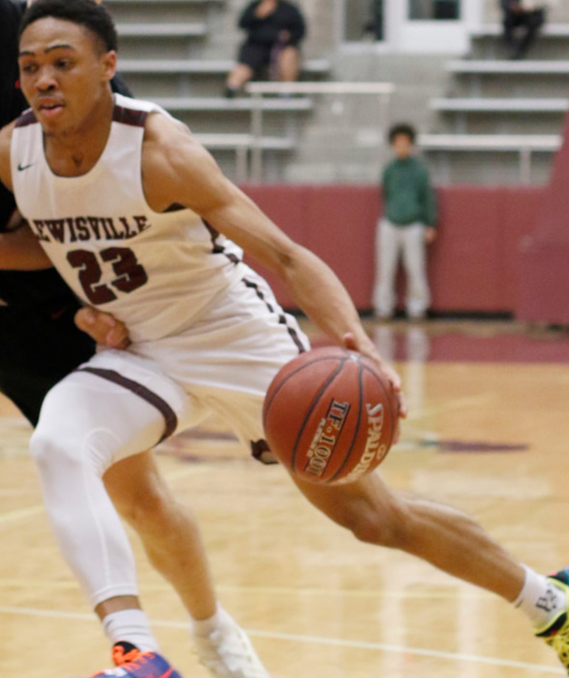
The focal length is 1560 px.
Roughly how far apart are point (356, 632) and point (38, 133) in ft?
5.81

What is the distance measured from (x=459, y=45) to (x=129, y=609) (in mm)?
17553

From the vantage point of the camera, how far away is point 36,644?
4339 mm

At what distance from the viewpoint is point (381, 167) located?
1617 cm

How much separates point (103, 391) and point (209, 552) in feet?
6.69

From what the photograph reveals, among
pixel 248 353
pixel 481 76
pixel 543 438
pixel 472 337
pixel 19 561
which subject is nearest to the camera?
pixel 248 353

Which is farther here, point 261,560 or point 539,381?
point 539,381

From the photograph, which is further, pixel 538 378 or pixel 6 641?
pixel 538 378

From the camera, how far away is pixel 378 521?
3.73 metres

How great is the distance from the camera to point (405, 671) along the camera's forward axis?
13.5 feet

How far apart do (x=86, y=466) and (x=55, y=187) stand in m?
0.65

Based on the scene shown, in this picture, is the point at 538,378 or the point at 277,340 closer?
the point at 277,340

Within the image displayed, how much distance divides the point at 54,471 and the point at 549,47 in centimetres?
1589

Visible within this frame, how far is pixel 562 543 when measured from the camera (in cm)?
566

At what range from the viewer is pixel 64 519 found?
3285 millimetres

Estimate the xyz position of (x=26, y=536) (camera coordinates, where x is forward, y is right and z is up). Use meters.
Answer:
(5.73, -0.95, -0.73)

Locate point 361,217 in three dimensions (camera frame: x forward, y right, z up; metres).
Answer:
(15.90, 0.78, 1.24)

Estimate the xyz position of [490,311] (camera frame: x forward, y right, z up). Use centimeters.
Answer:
(1568, 205, 27)

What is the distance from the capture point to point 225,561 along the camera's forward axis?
536cm

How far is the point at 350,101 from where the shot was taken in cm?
1637

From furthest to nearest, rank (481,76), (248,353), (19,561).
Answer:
(481,76)
(19,561)
(248,353)

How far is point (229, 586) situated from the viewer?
501 cm

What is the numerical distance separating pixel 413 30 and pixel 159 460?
13.7 m
